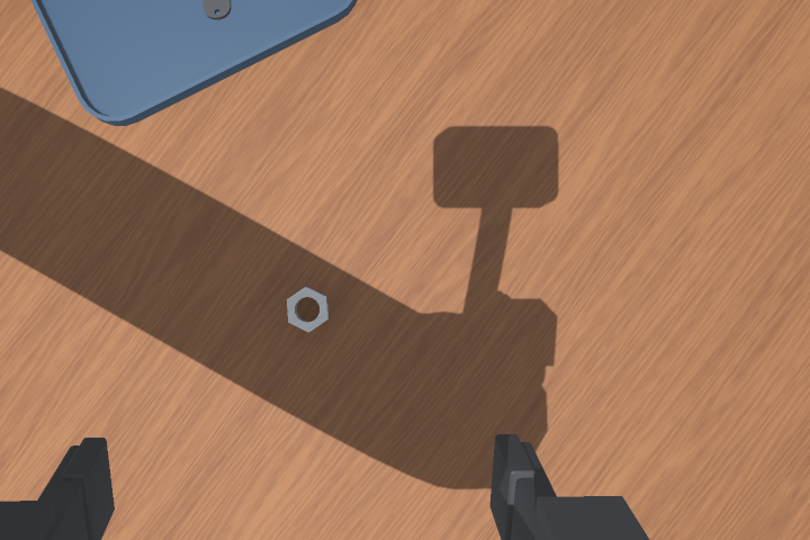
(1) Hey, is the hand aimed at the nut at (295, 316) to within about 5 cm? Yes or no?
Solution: no
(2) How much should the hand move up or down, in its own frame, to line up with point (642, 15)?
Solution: up 11.4 cm
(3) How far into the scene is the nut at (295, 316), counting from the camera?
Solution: about 46.5 cm
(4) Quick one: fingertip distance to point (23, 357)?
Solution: about 36.7 cm
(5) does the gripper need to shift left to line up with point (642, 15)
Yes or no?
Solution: no
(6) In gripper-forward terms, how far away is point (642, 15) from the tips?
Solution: about 34.9 cm
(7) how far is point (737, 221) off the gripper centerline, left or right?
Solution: right 27.2 cm
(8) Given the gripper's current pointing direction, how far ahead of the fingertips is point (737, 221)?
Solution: about 29.8 cm
